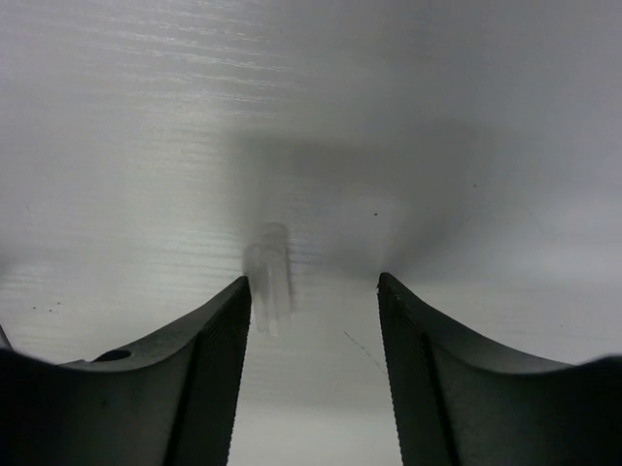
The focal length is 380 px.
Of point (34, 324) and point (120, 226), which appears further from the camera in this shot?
point (34, 324)

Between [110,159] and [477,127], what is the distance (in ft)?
0.373

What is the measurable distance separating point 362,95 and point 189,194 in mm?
64

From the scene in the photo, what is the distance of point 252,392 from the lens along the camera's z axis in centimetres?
19.0

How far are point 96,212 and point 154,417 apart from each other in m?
0.092

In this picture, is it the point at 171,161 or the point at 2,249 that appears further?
the point at 2,249

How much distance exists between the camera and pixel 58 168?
0.399 feet

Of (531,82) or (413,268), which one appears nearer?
(531,82)

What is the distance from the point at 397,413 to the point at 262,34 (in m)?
0.116

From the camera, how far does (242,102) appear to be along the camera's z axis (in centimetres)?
10.9

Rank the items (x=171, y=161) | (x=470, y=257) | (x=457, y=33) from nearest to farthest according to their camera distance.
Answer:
1. (x=457, y=33)
2. (x=171, y=161)
3. (x=470, y=257)

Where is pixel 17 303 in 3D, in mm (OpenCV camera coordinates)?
(-124, 29, 157)

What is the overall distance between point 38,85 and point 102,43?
0.080 feet

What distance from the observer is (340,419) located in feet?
0.666

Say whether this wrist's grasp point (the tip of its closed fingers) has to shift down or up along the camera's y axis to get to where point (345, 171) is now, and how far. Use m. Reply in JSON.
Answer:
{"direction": "up", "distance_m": 0.039}

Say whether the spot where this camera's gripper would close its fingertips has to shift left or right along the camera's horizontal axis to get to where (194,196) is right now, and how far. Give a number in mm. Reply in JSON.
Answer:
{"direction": "left", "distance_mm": 39}

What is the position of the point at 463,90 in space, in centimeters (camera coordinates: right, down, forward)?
(4.1, -4.1, 10.6)

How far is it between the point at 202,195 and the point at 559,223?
0.123 metres

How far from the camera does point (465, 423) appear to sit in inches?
2.43

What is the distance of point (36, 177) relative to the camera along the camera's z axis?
0.123 m

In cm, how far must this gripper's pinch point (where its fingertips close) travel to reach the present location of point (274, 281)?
1.5

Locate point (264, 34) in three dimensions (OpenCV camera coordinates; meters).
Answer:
(-0.014, -0.053, 0.099)

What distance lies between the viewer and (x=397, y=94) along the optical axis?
10.7 cm

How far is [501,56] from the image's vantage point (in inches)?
3.99

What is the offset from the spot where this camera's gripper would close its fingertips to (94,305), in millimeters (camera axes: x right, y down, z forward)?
(-90, 11, 7)

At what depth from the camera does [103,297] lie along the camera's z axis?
154 mm

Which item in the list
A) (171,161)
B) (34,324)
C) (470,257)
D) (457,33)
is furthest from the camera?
(34,324)
